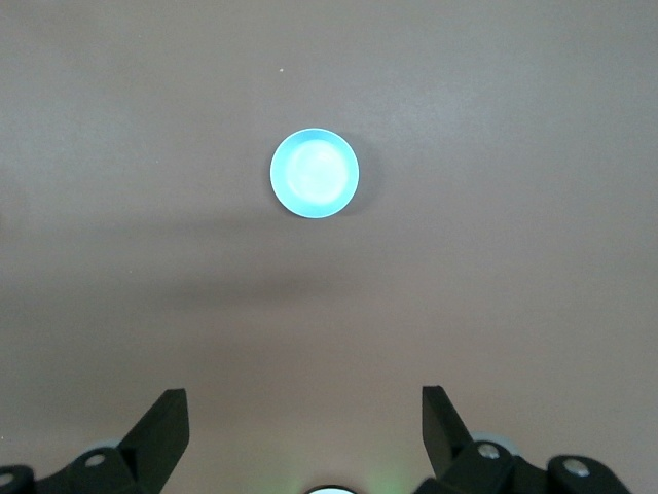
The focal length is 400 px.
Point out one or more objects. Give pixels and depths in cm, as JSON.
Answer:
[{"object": "blue bowl", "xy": [314, 173], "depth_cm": 57.8}]

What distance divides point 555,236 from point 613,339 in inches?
7.65

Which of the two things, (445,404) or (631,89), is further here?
(631,89)

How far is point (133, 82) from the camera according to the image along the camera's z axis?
22.11 inches

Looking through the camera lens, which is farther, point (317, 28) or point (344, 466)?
point (344, 466)

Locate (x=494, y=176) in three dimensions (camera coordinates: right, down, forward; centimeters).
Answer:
(23.1, -10.3, 56.5)

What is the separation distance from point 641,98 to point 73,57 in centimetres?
78.5

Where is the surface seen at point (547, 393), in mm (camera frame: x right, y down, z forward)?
(349, 234, 638)

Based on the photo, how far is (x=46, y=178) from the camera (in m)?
0.599

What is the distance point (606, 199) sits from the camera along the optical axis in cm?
56.3

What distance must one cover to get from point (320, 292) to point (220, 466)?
1.243 feet

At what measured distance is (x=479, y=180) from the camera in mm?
567

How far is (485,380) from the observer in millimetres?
638

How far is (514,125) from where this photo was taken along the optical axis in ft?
1.794

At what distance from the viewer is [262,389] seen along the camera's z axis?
664 mm

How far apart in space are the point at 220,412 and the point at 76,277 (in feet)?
1.063

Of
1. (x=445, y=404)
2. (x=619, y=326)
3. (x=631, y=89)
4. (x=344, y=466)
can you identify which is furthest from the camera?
(x=344, y=466)

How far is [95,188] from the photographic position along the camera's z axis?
1.968 feet
